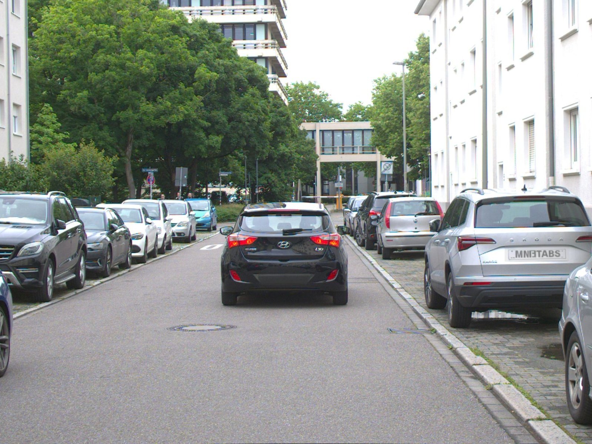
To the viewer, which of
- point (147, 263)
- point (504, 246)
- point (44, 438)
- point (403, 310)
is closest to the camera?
point (44, 438)

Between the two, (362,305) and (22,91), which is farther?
(22,91)

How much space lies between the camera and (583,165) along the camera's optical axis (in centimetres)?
2922

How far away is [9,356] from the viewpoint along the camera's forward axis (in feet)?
36.7

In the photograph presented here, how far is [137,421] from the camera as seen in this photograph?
8.70 m

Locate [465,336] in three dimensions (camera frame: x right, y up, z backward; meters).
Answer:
(1.84, -1.24, -13.79)

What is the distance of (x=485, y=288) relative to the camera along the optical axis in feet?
45.6

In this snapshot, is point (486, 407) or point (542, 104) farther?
point (542, 104)

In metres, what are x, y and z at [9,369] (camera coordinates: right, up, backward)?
(-2.50, -1.28, -11.06)

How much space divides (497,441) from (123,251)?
19599mm

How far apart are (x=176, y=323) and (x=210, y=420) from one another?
6.81m

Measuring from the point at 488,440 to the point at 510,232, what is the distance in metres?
6.01

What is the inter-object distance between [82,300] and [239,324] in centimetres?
557

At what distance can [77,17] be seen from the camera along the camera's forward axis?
74934mm

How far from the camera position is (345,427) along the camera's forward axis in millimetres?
8551

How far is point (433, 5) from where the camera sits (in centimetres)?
5864

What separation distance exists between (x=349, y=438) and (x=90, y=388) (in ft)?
9.72

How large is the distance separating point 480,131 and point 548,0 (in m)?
13.6

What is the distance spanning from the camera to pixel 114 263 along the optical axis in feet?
85.4

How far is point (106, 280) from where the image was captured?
24.8 metres

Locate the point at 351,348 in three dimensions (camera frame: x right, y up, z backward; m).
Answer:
(0.57, -1.28, -12.91)

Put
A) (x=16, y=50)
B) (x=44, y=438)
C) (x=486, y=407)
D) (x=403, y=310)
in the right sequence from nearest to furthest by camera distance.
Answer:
1. (x=44, y=438)
2. (x=486, y=407)
3. (x=403, y=310)
4. (x=16, y=50)
